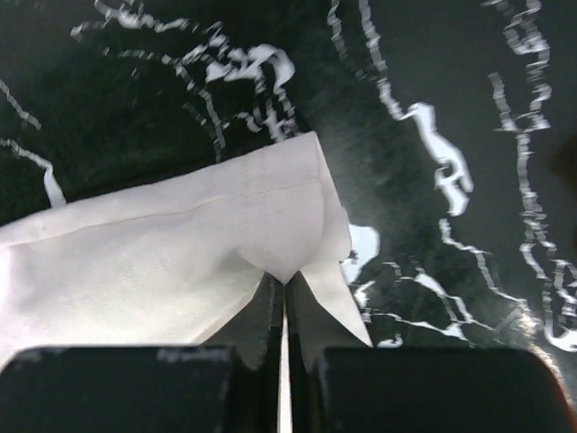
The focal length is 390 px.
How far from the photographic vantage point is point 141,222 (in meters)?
0.155

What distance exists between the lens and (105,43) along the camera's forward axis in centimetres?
13.9

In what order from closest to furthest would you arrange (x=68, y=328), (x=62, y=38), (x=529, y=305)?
(x=62, y=38) → (x=68, y=328) → (x=529, y=305)

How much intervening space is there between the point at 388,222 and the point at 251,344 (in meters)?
0.106

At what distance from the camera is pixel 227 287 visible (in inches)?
6.35

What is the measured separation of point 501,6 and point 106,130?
0.509ft

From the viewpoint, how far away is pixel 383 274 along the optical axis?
17.7cm

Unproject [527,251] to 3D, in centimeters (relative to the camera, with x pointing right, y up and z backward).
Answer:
(11.1, -1.6, -18.0)

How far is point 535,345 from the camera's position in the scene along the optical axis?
0.194 m

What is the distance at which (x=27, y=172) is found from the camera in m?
0.149

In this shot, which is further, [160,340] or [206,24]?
[160,340]

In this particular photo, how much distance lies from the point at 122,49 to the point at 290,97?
6.2 cm

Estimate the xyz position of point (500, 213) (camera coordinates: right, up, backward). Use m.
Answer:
(0.094, 0.001, -0.173)

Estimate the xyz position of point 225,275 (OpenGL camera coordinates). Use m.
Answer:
(-0.025, -0.024, -0.159)

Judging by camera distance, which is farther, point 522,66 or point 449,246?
point 449,246

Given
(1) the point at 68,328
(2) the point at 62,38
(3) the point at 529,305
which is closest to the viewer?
(2) the point at 62,38

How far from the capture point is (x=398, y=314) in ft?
0.605

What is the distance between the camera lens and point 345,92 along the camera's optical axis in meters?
0.152

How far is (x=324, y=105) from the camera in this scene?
0.500ft

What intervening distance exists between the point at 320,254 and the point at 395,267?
0.037 meters

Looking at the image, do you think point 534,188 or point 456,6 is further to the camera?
point 534,188

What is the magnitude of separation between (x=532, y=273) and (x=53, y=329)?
0.217m

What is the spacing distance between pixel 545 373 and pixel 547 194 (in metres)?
0.169
